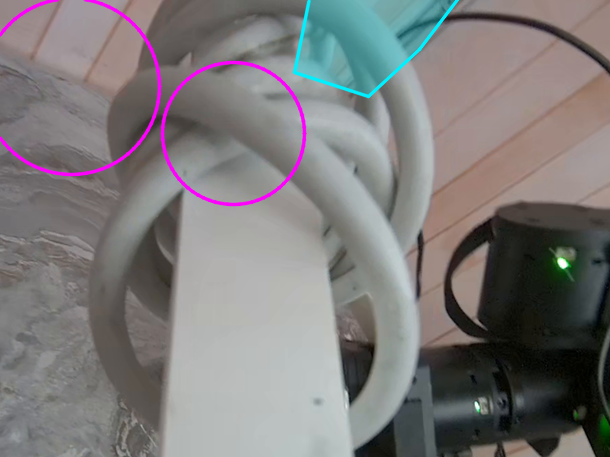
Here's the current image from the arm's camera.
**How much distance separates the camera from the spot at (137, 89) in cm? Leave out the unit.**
8.6

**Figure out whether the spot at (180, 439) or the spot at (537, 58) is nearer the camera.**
spot at (180, 439)

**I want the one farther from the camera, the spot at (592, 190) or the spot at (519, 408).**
spot at (592, 190)

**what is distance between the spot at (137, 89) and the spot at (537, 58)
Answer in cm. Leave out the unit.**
74.7

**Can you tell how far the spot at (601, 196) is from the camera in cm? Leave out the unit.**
68.0

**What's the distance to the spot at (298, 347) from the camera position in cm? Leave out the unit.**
7.1

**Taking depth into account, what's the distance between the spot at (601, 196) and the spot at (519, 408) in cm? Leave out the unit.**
53.4

